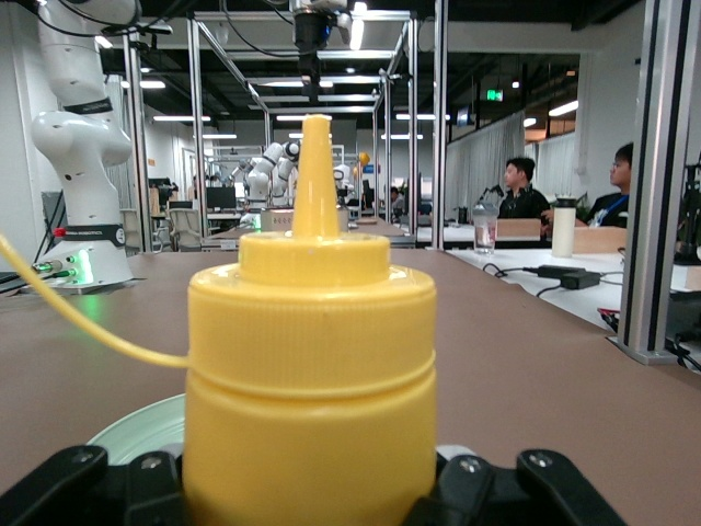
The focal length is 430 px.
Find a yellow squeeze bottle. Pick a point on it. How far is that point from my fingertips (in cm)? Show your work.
Where the fingertips would meet: at (325, 419), depth ~ 16.4 cm
Yellow squeeze bottle: at (310, 400), depth ~ 8.1 cm
Ahead = object depth - fingertip depth = 8.1 - 16.4 = -8.3 cm
Right of the fingertips ~ 0.3 cm
Down from the fingertips ~ -3.4 cm
Straight-line distance = sqrt(ahead**2 + right**2 + down**2) = sqrt((-8.3)**2 + 0.3**2 + (-3.4)**2) = 9.0 cm
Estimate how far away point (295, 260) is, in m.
0.09
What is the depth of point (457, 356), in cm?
54.5
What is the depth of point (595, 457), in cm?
33.0
